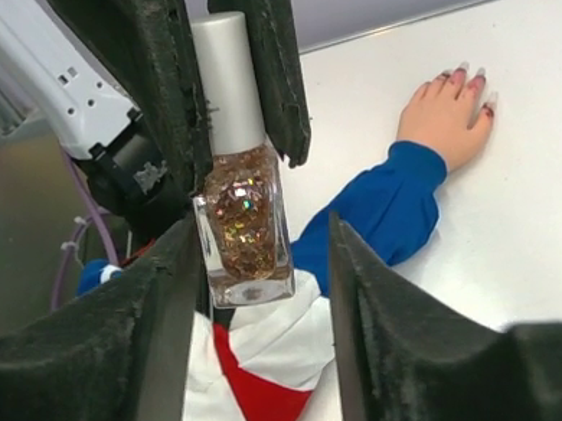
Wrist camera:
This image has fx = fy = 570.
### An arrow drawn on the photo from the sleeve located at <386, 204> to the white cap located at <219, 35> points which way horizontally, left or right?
left

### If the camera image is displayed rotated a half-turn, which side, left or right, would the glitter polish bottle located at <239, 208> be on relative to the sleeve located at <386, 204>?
right

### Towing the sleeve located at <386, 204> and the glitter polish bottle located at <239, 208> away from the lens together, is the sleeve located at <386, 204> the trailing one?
no

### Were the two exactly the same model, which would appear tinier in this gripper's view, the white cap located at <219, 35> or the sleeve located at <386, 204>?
the sleeve

